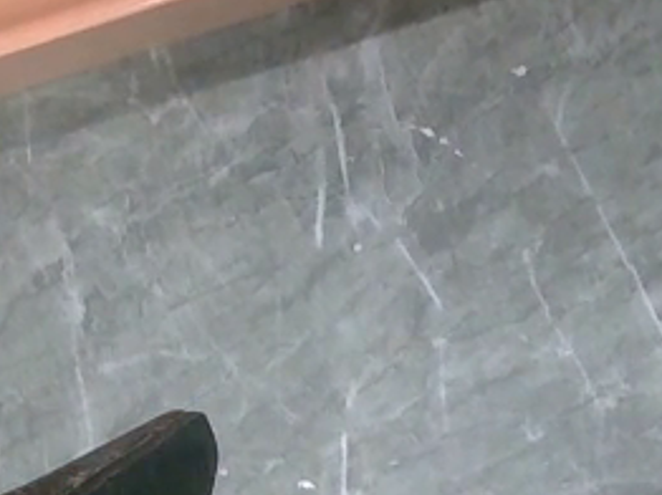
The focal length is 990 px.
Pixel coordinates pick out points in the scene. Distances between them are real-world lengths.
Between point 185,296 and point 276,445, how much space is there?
0.148 feet

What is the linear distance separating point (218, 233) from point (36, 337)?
5.7 cm

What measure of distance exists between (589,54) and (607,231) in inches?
1.68

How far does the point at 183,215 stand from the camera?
0.26 meters

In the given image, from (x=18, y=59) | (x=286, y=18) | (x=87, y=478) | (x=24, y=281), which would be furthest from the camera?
(x=24, y=281)

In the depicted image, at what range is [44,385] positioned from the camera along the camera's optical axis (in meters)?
0.28

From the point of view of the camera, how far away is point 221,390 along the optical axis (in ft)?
0.87

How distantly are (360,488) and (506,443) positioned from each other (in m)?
0.04

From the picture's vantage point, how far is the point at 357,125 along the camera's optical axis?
249mm

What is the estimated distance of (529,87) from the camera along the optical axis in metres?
0.24

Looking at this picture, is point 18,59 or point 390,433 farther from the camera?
point 390,433

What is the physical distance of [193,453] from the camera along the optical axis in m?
0.14

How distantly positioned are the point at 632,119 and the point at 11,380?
0.17m

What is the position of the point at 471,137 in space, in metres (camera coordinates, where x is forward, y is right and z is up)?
(0.243, 0.035, 0.027)

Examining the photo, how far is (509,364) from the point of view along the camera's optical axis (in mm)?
247

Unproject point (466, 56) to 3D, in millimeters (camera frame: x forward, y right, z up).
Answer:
(241, 33, 46)

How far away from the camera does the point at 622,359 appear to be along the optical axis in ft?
0.79

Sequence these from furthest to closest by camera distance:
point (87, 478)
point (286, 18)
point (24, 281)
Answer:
point (24, 281) → point (286, 18) → point (87, 478)

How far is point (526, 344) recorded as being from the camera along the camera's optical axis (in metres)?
0.24

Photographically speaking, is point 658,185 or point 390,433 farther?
point 390,433

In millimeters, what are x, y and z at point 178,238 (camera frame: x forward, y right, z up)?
(262, -38, 2)

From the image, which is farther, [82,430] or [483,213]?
[82,430]

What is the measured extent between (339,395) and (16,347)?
86 mm
